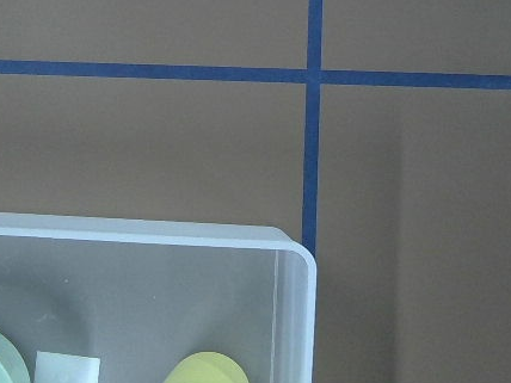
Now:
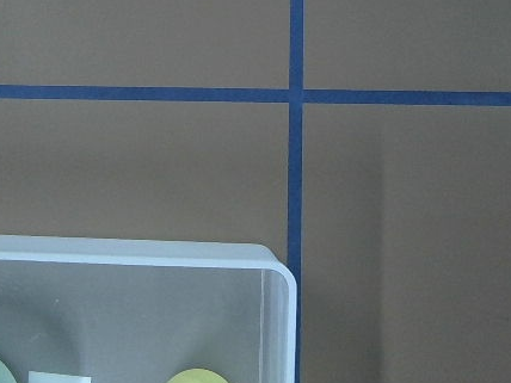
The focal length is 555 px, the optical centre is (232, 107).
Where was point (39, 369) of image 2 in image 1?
[48, 349]
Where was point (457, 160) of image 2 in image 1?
[477, 145]
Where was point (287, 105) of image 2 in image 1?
[304, 86]
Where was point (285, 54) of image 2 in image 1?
[303, 33]
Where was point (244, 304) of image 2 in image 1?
[256, 287]
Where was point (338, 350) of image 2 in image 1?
[351, 335]
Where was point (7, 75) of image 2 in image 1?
[18, 50]
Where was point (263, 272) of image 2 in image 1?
[278, 254]
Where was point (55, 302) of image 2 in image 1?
[64, 282]
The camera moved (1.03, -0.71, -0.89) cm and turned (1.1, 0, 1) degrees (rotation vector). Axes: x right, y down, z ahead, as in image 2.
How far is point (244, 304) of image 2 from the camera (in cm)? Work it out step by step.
Match in image 1: (256, 287)
Lens distortion: small
Corrected for the turn = (256, 287) rotated by (-1.1, 0, -1) degrees = (259, 298)
Shift in x = 259 - 244 = 15 px
Pixels from centre = 259 - 232 = 27 px
Depth = (focal length · move right - pixels from centre · move ahead) / shift = (555 · 1.03 - 27 · (-0.89)) / 15 = (571.65 - (-24.03)) / 15 = 595.68 / 15 = 39.7 cm
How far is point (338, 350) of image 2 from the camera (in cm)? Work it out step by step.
Match in image 1: (351, 335)
Lens distortion: small
Corrected for the turn = (351, 335) rotated by (-1.1, 0, -1) degrees = (356, 345)
Shift in x = 356 - 338 = 18 px
Pixels from centre = 356 - 232 = 124 px
Depth = (focal length · move right - pixels from centre · move ahead) / shift = (555 · 1.03 - 124 · (-0.89)) / 18 = (571.65 - (-110.36)) / 18 = 682.01 / 18 = 37.9 cm
